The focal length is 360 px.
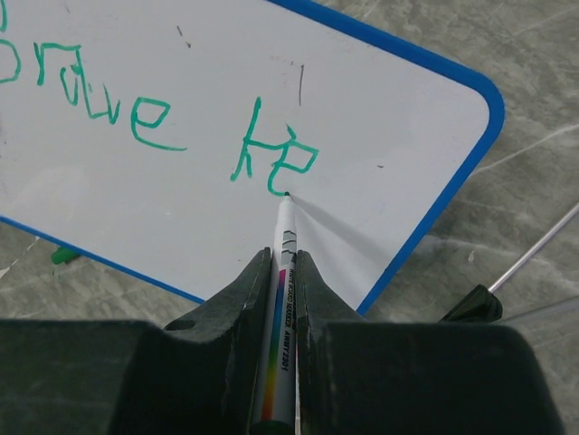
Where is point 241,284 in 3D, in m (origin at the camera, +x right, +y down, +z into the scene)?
(-0.017, 0.020, 0.106)

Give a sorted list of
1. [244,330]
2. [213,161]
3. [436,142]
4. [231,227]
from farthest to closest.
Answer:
[231,227]
[213,161]
[436,142]
[244,330]

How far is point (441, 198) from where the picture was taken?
0.171 m

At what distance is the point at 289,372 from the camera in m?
0.084

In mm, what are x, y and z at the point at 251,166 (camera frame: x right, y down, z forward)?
(-24, -26, 187)

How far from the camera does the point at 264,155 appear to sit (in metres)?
0.181

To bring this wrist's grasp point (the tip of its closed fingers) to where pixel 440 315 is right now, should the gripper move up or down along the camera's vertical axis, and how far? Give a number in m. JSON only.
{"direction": "down", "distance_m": 0.053}

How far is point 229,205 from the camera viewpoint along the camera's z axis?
20.4 cm

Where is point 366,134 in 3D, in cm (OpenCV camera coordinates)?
(3.2, -3.7, 16.3)

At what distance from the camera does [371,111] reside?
0.157 metres

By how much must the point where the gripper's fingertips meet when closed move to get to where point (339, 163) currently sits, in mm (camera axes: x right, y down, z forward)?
(26, -44, 25)

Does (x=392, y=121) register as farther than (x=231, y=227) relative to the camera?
No

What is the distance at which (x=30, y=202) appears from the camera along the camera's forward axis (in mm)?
242

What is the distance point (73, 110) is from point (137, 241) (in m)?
0.090

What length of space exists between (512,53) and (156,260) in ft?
0.959

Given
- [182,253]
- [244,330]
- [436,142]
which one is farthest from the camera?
[182,253]

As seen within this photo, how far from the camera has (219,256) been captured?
0.749 ft

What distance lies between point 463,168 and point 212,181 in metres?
0.129

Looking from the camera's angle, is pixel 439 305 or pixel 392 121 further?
pixel 439 305

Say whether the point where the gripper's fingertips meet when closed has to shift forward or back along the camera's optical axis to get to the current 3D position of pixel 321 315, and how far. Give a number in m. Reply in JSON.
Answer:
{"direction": "back", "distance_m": 0.066}

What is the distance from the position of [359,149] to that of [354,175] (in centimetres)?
1.4

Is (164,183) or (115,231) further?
(115,231)

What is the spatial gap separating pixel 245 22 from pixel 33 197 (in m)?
0.194

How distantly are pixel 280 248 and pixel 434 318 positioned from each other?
0.165 m

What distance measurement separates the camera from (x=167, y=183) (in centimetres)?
20.6

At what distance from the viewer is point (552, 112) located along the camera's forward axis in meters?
0.245

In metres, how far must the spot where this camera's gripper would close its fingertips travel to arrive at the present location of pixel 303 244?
0.058
